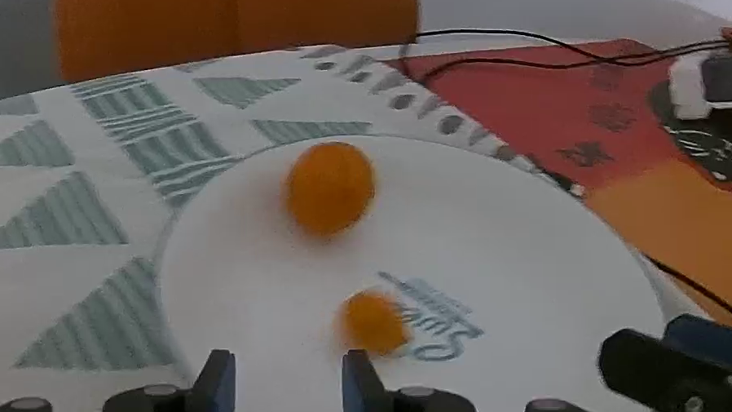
Query: Viewed upside down, would the small kumquat seen at (373, 323) look lower in the photo than the large round mandarin seen at (328, 188)?
Result: no
Query: If you were moving the round white plate seen at (608, 264) instead, would you move it left or right, as the camera sees it, to put it dead centre?
Result: left
Query: Which way should the camera turn, left or right, for the round white plate seen at (608, 264) to still be visible after whatever is at the centre of the current view has left the frame?
Result: right
